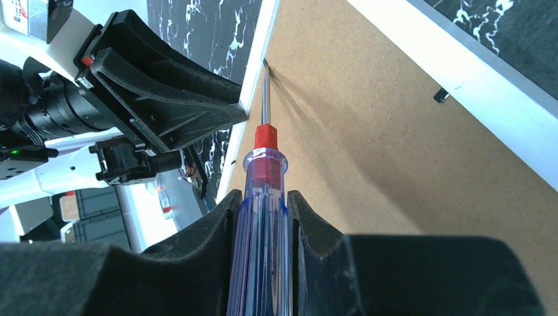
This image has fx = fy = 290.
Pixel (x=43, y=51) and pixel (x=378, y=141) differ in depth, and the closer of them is pixel (x=378, y=141).
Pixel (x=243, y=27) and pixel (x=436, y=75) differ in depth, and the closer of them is pixel (x=436, y=75).
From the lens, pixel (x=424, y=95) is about 5 in away.
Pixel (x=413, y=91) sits 5 in from the camera.
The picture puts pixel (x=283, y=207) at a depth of 5 in.
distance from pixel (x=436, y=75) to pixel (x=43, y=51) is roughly 9 in
